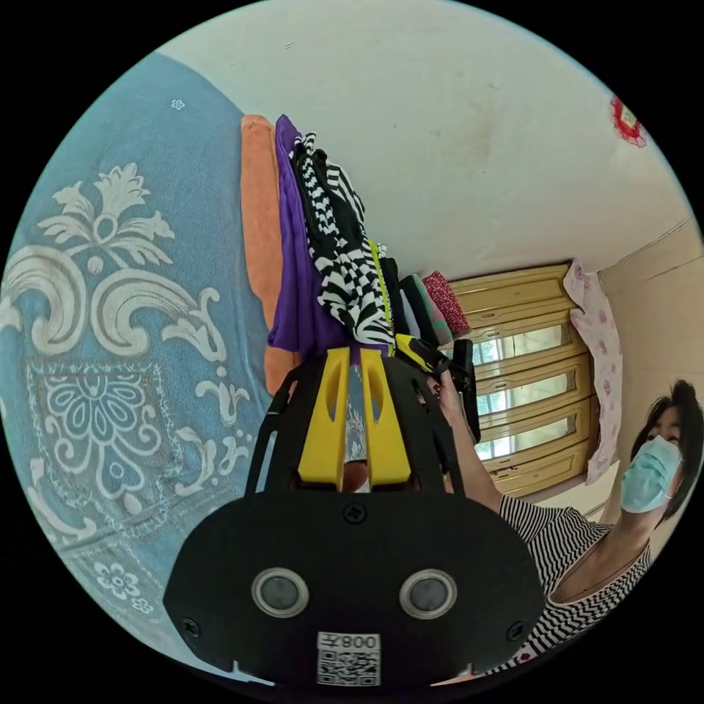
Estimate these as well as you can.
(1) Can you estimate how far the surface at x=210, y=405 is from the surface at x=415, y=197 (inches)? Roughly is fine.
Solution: My estimate is 38 inches.
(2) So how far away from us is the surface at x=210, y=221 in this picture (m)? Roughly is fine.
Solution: 0.18 metres.
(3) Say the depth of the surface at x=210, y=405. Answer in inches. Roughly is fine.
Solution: Somewhere near 6 inches.
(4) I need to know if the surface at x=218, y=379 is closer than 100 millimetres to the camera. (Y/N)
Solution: N
